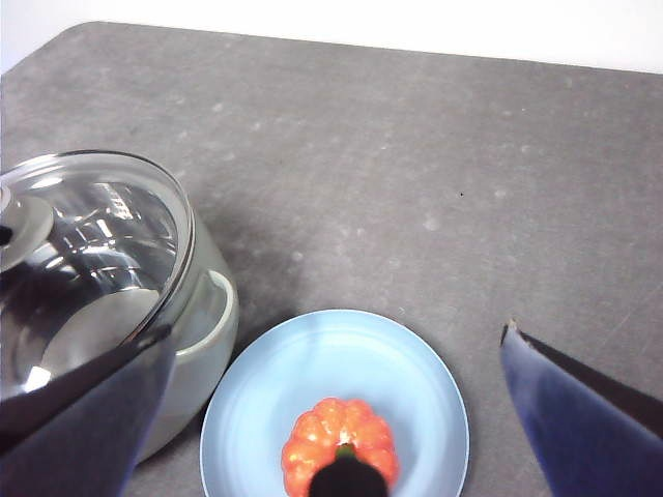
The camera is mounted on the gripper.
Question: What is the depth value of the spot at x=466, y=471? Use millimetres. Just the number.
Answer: 345

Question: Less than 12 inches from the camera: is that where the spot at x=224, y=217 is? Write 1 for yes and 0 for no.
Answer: 0

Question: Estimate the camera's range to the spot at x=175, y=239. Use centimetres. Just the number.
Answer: 39

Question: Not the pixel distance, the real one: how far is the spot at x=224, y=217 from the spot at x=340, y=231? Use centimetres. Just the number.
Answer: 14

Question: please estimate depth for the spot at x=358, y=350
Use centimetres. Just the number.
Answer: 40

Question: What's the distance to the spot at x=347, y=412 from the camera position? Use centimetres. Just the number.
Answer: 32

